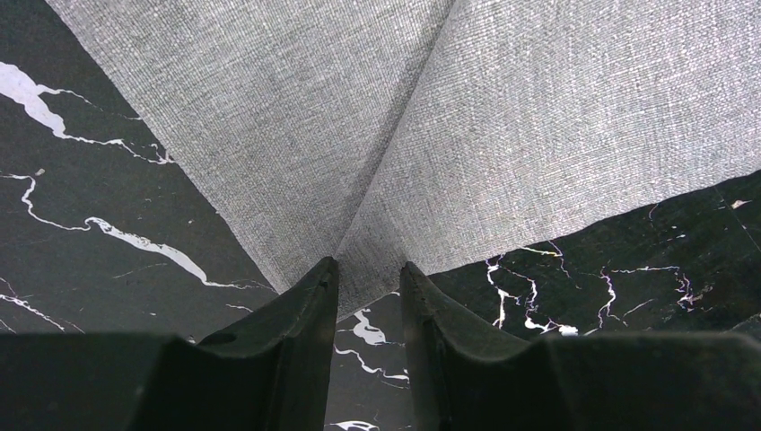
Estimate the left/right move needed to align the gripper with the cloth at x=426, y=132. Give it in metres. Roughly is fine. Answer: 0.02 m right
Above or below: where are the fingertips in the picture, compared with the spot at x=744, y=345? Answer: above
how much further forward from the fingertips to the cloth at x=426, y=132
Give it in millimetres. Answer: 21 mm
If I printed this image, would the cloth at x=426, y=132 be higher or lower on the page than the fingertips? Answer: higher
